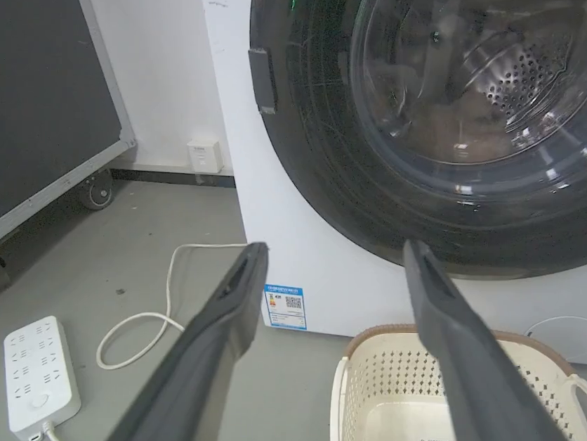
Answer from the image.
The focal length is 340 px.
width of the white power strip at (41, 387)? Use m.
0.109 m
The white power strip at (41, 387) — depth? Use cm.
54.8 cm
